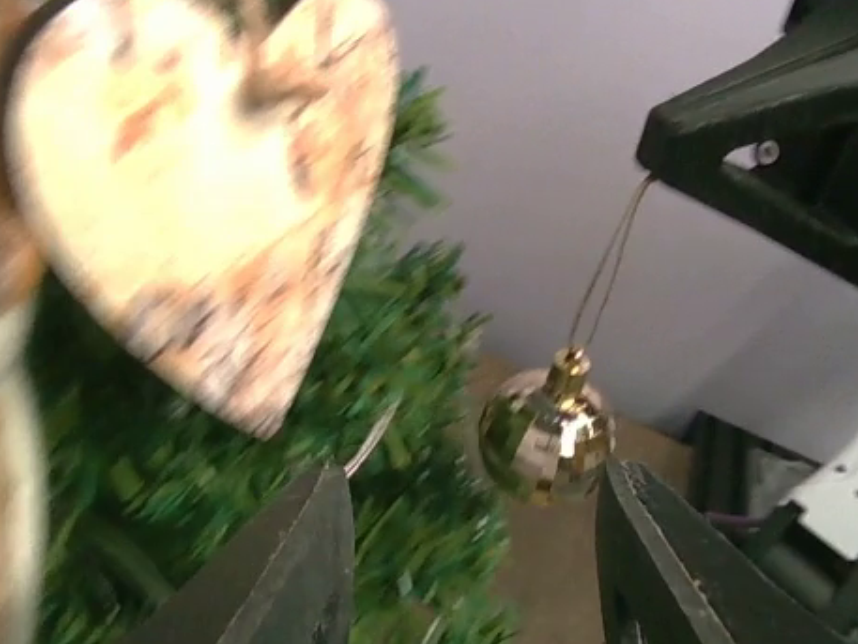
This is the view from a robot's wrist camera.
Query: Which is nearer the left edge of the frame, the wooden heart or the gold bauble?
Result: the wooden heart
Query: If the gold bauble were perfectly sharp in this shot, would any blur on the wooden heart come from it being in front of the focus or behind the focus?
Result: in front of the focus
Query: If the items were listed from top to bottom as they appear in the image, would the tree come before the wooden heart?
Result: no
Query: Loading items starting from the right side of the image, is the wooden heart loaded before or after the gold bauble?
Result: after
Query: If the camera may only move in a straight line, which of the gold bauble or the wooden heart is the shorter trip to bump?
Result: the wooden heart
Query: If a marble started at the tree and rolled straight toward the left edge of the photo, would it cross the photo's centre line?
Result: no
